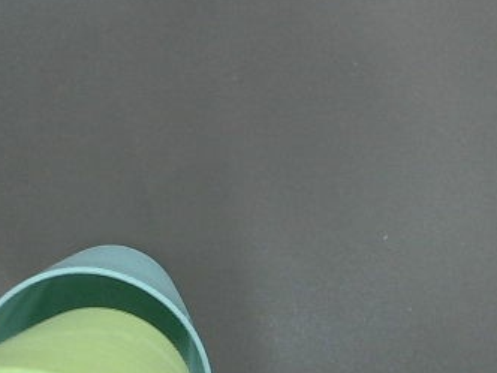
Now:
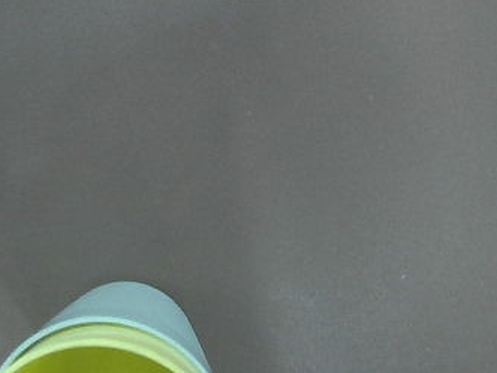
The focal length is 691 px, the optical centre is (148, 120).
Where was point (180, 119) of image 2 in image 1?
[167, 83]
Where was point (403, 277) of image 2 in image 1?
[385, 239]
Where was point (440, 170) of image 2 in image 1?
[422, 133]
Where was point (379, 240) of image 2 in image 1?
[362, 202]
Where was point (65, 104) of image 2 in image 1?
[53, 68]
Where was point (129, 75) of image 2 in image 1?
[116, 40]
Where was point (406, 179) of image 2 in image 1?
[388, 142]
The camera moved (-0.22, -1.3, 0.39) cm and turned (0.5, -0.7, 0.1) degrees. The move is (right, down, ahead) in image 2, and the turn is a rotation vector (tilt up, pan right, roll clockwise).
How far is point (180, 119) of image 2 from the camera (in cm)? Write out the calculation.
In image 1: (167, 83)
Lens distortion: small
Without the rotation = (167, 83) rotated by (-0.5, 0.7, -0.1) degrees = (175, 89)
Disparity in y = 89 - 119 = -30 px
Pixels from centre = 89 - 120 = -31 px
Depth = (focal length * move down - pixels from centre * move ahead) / disparity = (691 * (-1.3) - (-31) * 0.39) / (-30) = (-898.3 - (-12.09)) / (-30) = -886.21 / (-30) = 29.5 cm
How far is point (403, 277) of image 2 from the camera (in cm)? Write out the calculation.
In image 1: (385, 239)
Lens distortion: small
Without the rotation = (385, 239) rotated by (-0.5, 0.7, -0.1) degrees = (395, 245)
Disparity in y = 245 - 277 = -32 px
Pixels from centre = 245 - 120 = 125 px
Depth = (focal length * move down - pixels from centre * move ahead) / disparity = (691 * (-1.3) - 125 * 0.39) / (-32) = (-898.3 - 48.75) / (-32) = -947.05 / (-32) = 29.6 cm
